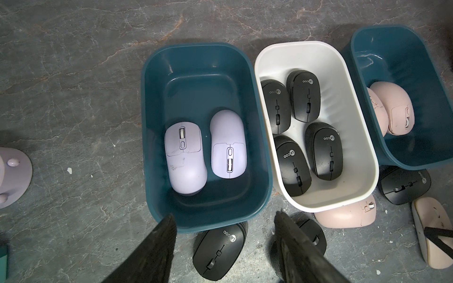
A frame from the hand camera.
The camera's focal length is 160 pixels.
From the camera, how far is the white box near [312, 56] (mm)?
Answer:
The white box near [312, 56] sits about 293mm away.
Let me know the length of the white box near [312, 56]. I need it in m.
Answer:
It's about 0.251m long.
